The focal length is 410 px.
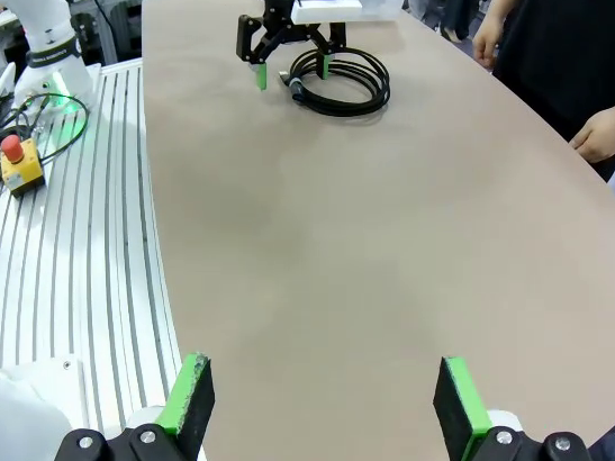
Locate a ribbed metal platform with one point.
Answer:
(74, 252)

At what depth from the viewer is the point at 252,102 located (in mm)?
545

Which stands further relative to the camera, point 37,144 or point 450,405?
point 37,144

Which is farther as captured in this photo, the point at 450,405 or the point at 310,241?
the point at 310,241

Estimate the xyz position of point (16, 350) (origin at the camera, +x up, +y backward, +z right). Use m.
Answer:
(-0.157, -0.433, -0.397)

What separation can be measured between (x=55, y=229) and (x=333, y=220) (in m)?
0.466

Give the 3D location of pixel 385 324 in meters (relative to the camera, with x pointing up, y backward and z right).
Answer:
(-0.079, -0.333, 0.066)

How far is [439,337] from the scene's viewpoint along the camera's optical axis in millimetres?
327

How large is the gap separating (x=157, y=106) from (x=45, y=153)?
356 millimetres

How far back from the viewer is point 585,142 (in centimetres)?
55.3

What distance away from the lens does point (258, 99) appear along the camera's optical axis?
55.0 centimetres

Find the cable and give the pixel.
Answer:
(351, 82)

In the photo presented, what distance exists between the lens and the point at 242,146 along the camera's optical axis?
0.479m

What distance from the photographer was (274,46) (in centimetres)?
50.4

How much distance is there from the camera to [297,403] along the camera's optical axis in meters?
0.287

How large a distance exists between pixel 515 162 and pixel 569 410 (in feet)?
1.089

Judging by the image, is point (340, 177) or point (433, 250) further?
point (340, 177)

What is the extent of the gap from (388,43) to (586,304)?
581mm

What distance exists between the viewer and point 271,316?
335 mm
